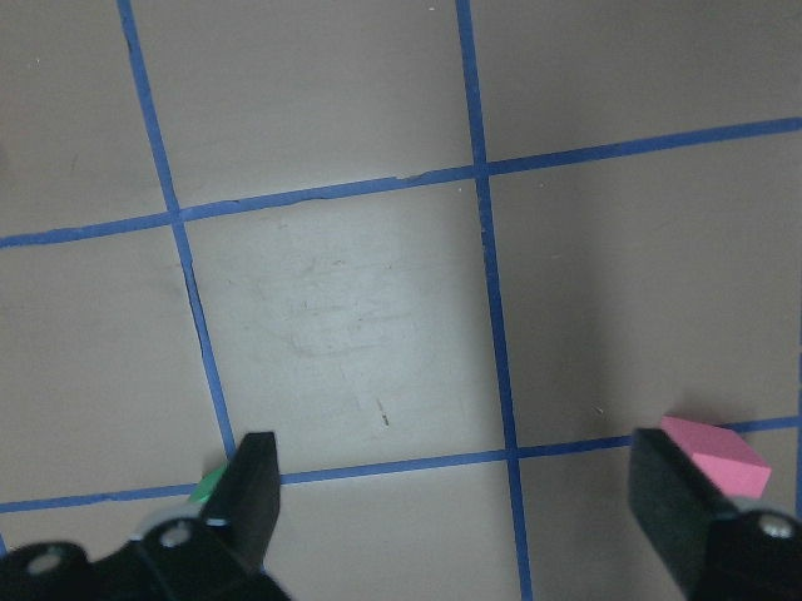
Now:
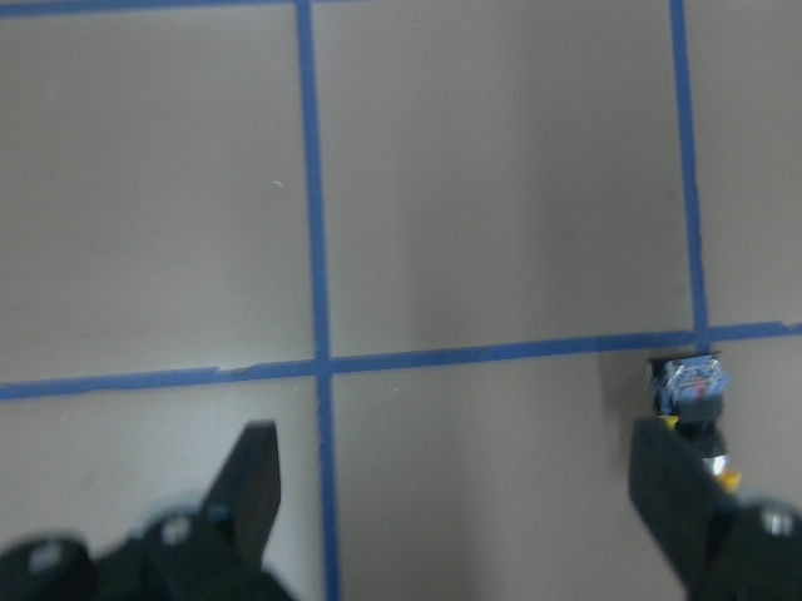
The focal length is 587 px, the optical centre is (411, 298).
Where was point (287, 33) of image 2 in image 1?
out of view
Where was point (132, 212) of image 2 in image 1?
[312, 47]
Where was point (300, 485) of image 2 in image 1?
[468, 265]
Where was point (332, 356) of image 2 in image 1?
[488, 161]
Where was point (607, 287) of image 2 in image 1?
[730, 81]
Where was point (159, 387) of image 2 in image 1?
[352, 195]
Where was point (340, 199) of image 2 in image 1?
[489, 18]
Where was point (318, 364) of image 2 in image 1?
[477, 169]
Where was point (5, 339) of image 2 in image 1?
[229, 166]
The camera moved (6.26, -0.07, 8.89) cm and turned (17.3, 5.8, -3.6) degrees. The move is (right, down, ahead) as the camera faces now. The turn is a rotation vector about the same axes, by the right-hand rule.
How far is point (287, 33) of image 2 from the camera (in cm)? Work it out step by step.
Match in image 1: out of view, so can't triangulate
Depth by eye ≈ 36.6 cm
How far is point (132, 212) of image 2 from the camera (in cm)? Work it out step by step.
Match in image 1: (312, 47)
Lens distortion: small
With the camera's turn undone = (312, 47) rotated by (-17.3, -5.8, 3.6) degrees = (269, 228)
Parallax in x = 269 − 132 = 137 px
Pixels from centre = 269 − 411 = -142 px
Depth = (focal length × move right − pixels from centre × move ahead) / parallax = (587 × 6.26 − (-142) × 8.89) / 137 = (3674.62 − (-1262.38)) / 137 = 4937 / 137 = 36.0 cm
